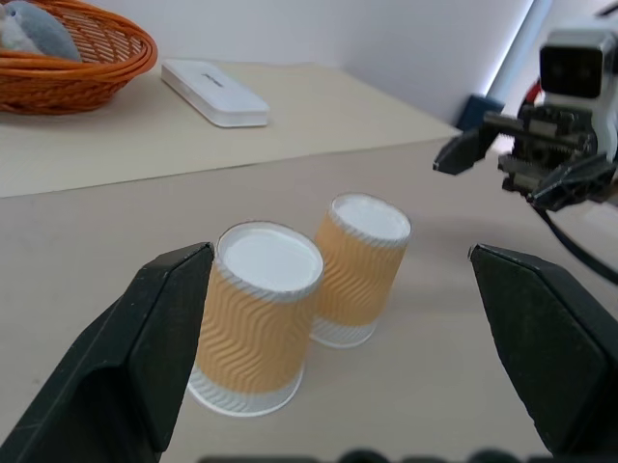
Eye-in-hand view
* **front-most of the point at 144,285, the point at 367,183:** the point at 144,285
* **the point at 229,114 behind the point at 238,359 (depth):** 11.9 inches
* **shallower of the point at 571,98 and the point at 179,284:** the point at 179,284
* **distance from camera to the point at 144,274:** 3.0 inches
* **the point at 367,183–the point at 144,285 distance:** 16.8 inches
